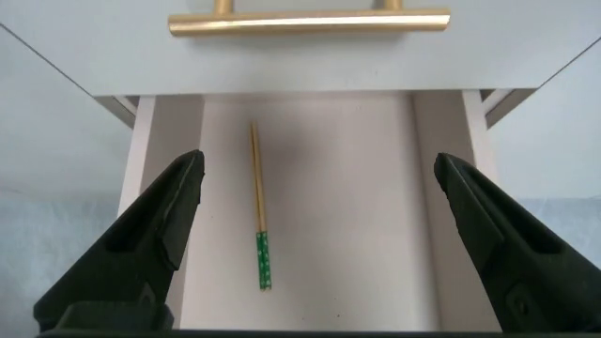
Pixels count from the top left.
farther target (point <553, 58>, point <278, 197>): Point <278, 197>.
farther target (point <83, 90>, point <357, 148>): Point <357, 148>.
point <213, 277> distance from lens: 41.7 centimeters.
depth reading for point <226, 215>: 44.1 centimeters.
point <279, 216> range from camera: 44.3 centimeters.
